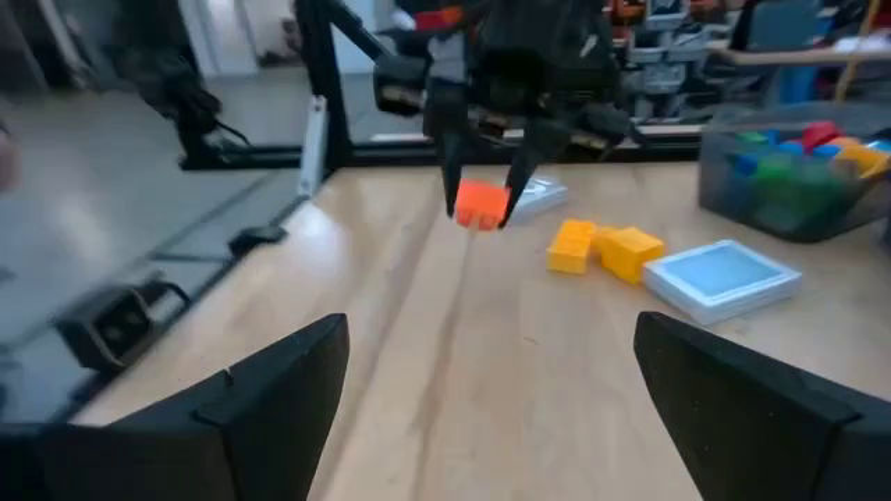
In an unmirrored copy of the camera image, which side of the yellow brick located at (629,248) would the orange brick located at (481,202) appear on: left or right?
left

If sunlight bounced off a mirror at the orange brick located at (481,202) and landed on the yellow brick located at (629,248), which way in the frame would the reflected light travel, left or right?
right

